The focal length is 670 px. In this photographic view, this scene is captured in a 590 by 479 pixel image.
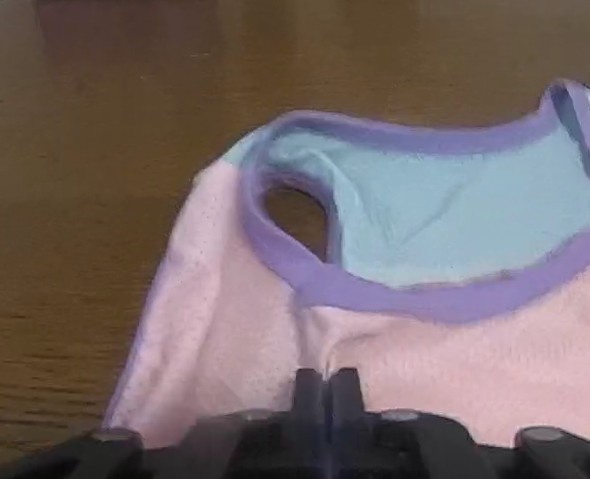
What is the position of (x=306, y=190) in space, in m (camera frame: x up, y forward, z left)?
(0.017, 0.236, -0.004)

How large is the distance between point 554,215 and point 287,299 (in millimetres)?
103

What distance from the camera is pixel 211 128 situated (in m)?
0.276

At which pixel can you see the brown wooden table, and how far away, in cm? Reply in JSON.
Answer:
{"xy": [13, 227], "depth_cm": 23.3}

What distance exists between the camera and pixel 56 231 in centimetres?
23.1

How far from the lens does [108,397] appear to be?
178 millimetres

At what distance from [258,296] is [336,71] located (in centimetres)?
15.6

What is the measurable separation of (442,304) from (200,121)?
0.143 meters

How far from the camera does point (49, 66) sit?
328mm

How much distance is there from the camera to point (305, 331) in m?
0.184

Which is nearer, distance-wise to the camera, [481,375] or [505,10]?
[481,375]

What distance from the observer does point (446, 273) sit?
0.202 meters

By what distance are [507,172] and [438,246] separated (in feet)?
0.179

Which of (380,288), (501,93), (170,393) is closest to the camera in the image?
(170,393)

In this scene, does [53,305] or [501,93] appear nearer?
[53,305]

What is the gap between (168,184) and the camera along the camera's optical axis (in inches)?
9.79

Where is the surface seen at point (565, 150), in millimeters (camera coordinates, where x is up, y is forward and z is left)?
(36, 252, -110)

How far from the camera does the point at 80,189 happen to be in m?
0.249
